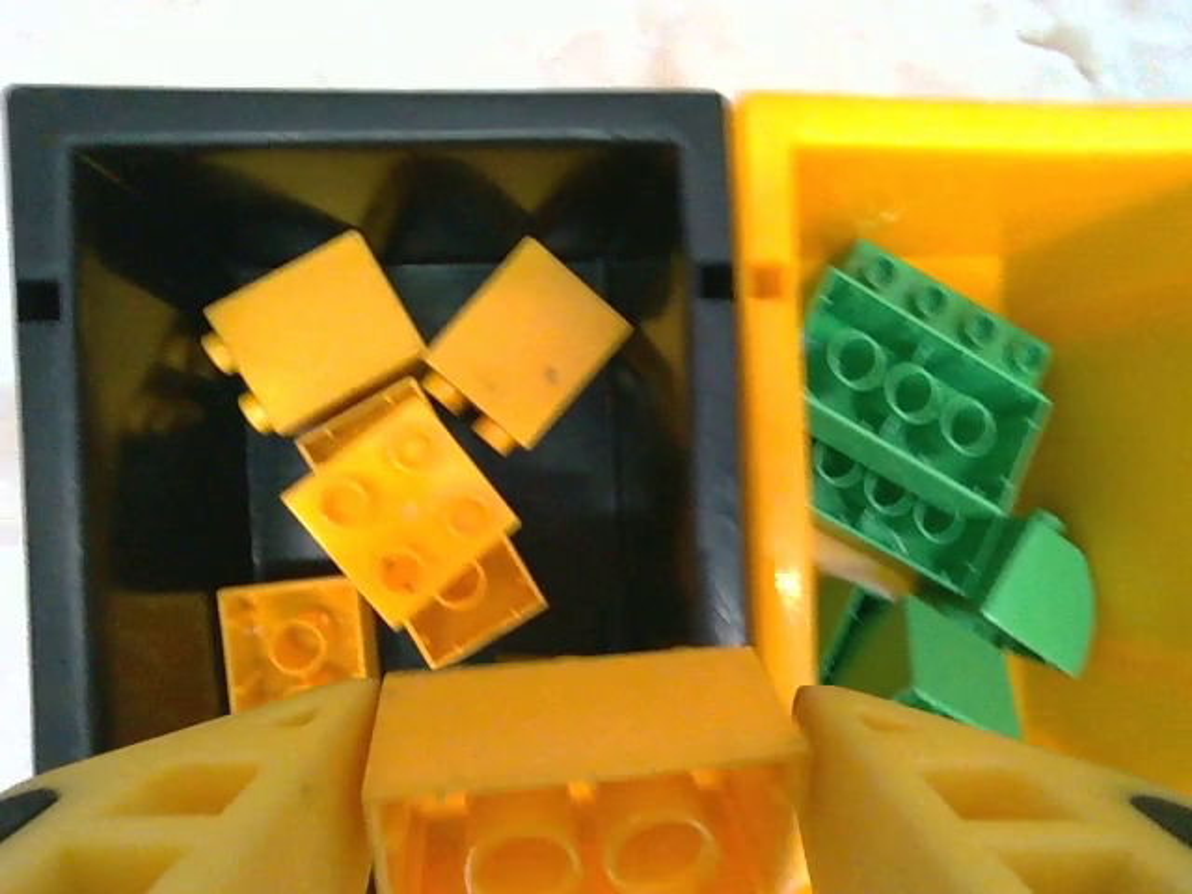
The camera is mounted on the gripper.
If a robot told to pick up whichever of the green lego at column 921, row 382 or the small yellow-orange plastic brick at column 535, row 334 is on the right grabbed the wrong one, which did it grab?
the small yellow-orange plastic brick

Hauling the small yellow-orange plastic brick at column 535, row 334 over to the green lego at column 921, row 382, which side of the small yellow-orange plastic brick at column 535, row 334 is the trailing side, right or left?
left

